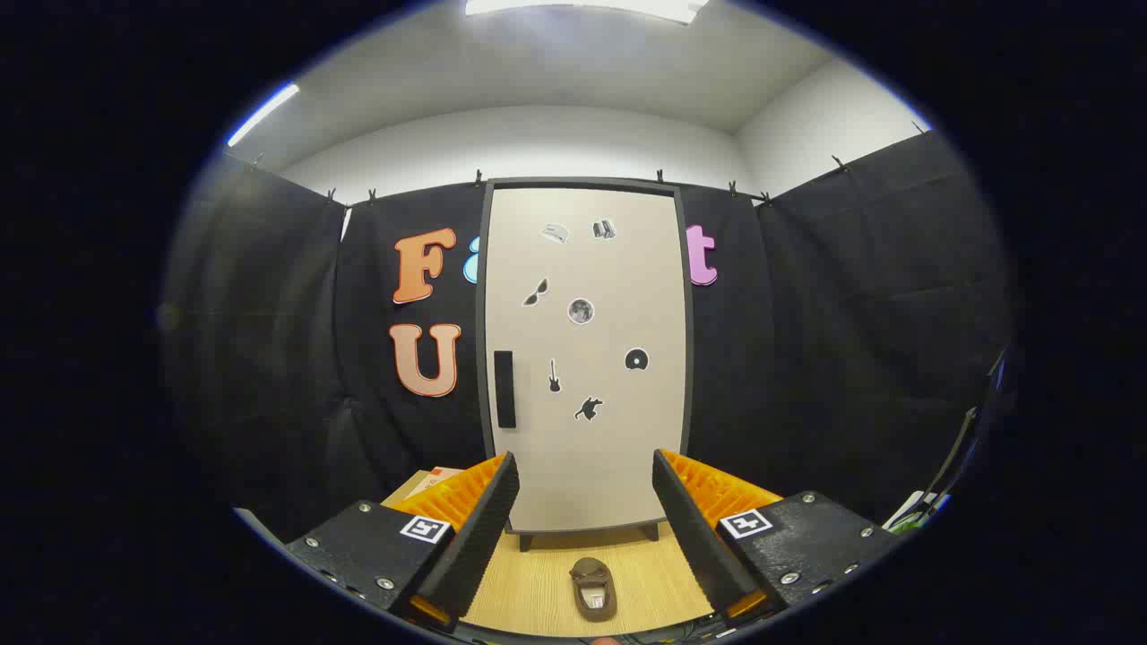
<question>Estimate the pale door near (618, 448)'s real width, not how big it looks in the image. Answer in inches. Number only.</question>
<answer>12.7</answer>
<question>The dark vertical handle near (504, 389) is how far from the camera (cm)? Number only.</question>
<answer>44.6</answer>
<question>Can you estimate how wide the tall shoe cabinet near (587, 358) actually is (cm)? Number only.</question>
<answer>32.7</answer>
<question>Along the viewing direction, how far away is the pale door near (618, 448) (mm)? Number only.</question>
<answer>475</answer>
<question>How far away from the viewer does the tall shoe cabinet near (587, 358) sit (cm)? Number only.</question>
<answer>46.5</answer>
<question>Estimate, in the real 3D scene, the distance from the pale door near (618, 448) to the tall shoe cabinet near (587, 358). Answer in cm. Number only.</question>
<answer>19.2</answer>
